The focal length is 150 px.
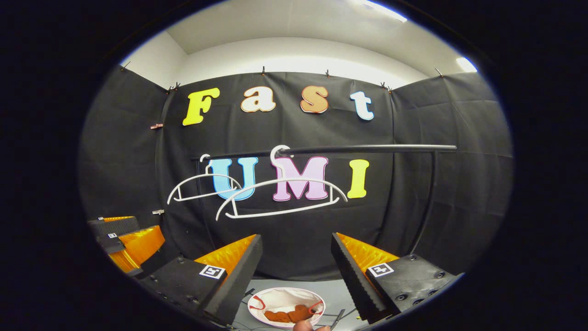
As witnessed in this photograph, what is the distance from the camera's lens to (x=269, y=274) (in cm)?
92.5

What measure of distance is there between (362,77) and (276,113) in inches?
38.62

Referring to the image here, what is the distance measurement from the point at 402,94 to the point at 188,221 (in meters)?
2.216

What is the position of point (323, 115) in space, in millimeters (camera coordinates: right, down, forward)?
(196, -428, 953)

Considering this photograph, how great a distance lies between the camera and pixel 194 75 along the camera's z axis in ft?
2.669

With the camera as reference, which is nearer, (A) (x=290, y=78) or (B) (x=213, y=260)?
(B) (x=213, y=260)

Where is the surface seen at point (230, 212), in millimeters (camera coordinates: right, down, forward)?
(-436, 332, 885)

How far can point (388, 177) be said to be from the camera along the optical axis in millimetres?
1016

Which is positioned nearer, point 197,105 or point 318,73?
point 197,105

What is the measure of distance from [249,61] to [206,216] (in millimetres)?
1455

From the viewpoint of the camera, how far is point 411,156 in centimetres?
86.6

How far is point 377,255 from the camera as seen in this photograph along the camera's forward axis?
87 millimetres

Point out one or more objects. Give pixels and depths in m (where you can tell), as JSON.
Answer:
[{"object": "round white laundry hamper", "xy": [275, 296]}, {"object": "rust-brown garment", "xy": [288, 316]}, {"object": "black rail", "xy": [367, 148], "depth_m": 0.276}]

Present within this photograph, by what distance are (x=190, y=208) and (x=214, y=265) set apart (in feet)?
3.477

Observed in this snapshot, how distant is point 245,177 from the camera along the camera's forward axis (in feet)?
2.870

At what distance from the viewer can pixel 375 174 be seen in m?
0.992

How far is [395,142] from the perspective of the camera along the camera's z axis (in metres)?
1.044

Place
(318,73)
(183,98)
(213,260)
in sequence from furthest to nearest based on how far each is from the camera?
(318,73)
(183,98)
(213,260)
